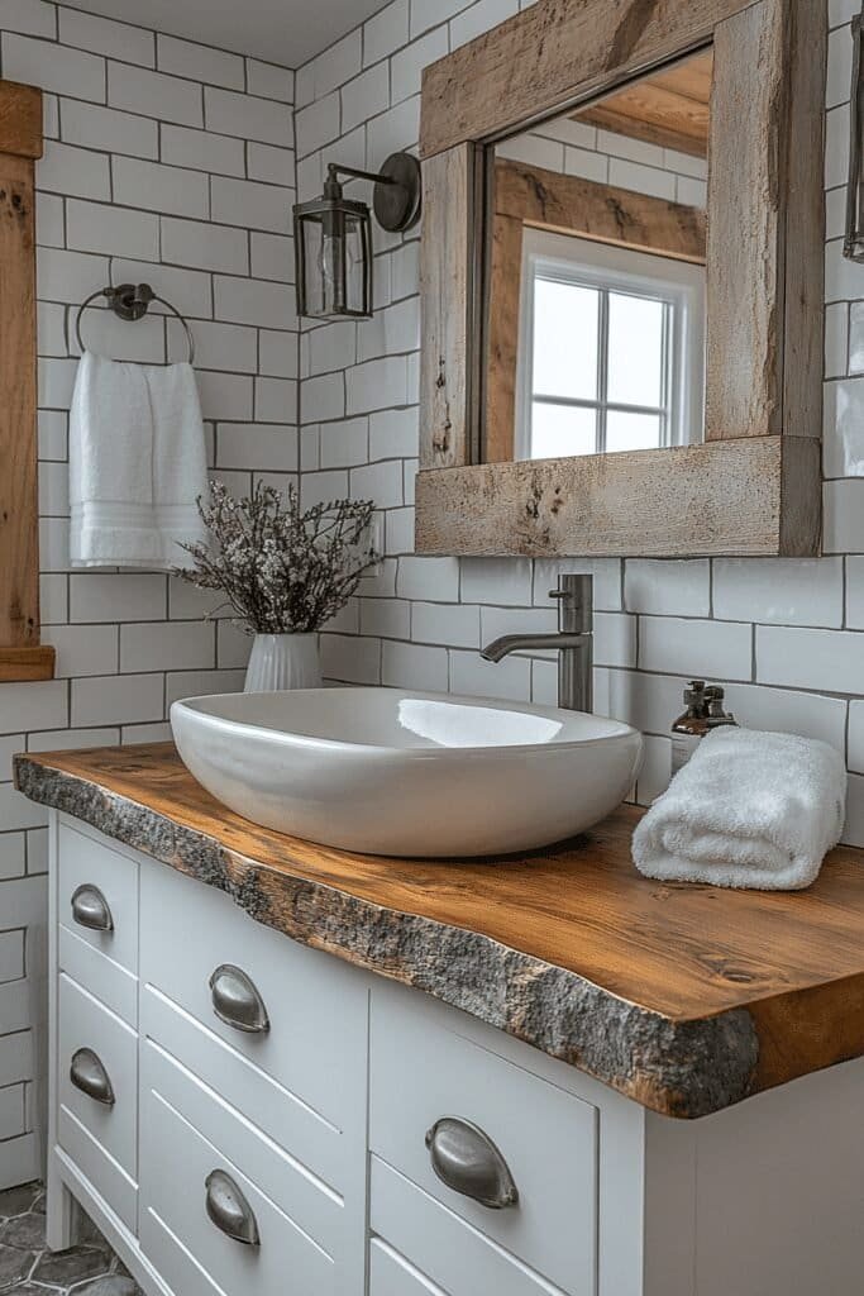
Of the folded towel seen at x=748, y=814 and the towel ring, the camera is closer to the folded towel.
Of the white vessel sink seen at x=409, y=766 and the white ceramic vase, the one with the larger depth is the white ceramic vase.
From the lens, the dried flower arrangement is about eight feet away.
